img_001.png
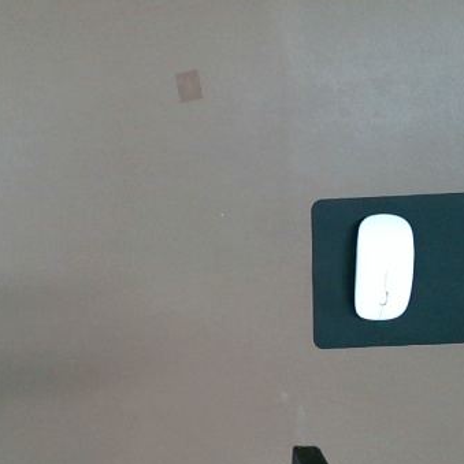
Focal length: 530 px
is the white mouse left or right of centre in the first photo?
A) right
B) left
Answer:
A
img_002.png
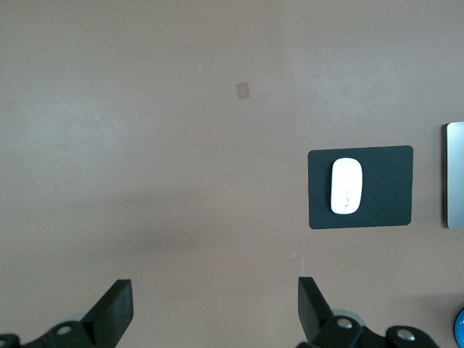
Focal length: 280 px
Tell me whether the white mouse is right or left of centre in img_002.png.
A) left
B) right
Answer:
B
